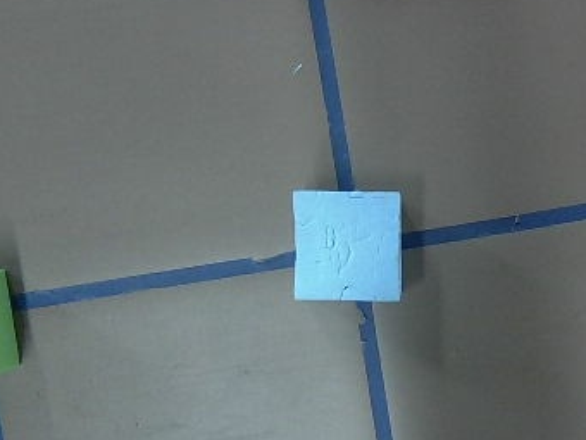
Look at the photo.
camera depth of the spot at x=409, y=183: 488 mm
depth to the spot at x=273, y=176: 498 mm
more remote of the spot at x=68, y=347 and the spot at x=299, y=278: The spot at x=68, y=347
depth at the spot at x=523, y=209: 479 mm
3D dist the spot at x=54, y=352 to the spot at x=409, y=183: 243 mm
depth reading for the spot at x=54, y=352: 510 mm
